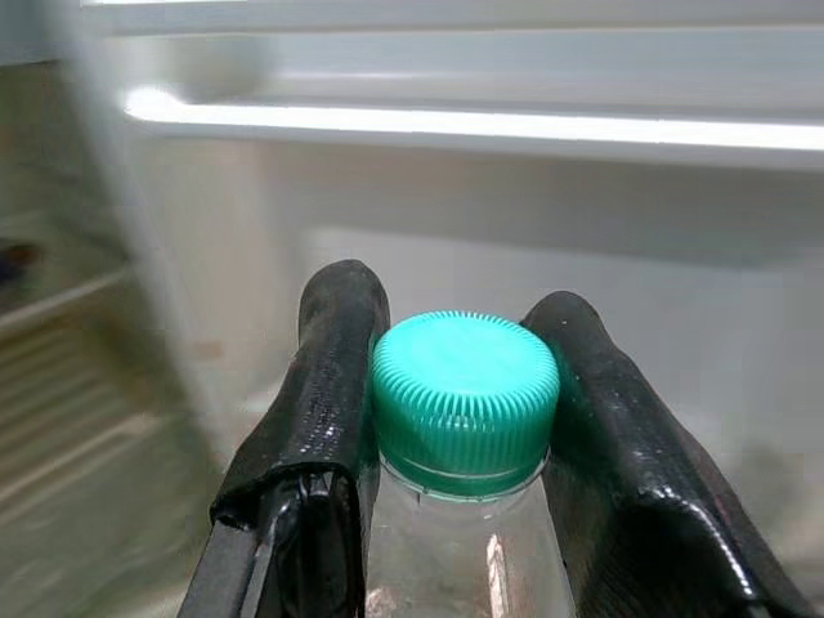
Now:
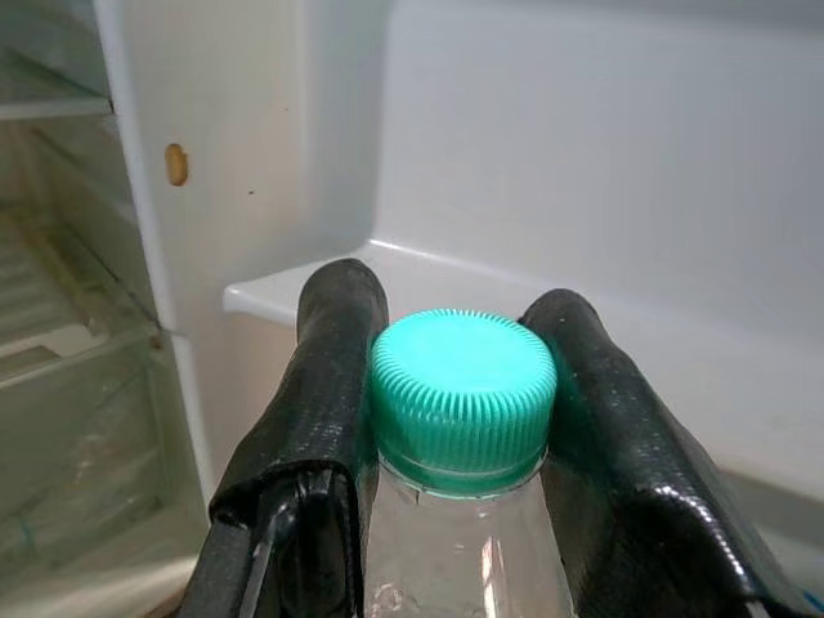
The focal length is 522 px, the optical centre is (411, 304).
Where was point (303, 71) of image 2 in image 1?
[272, 298]
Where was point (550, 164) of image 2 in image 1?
hidden
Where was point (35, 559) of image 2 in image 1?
[132, 583]
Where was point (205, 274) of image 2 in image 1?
[236, 415]
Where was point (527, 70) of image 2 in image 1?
[390, 295]
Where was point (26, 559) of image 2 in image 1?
[126, 584]
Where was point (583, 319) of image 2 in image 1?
on the gripper
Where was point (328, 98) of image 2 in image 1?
[289, 307]
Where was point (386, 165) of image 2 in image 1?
hidden
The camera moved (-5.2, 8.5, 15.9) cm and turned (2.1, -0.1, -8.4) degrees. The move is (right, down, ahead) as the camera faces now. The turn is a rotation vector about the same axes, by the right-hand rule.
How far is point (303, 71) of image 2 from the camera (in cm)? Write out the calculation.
Same point in image 1: (272, 298)
Lens distortion: small
Without the rotation = (272, 298) rotated by (-2.1, 0.1, 8.4) degrees = (274, 297)
Shift in y = 297 - 71 = 226 px
Pixels from centre = 297 - 304 = -7 px
Depth = (focal length · move down - pixels from centre · move ahead) / shift = (522 · 8.5 - (-7) · 15.9) / 226 = (4437 - (-111.3)) / 226 = 4548.3 / 226 = 20.1 cm
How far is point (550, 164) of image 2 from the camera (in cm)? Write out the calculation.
Same point in image 1: hidden, so can't triangulate
Depth by eye ≈ 18.8 cm
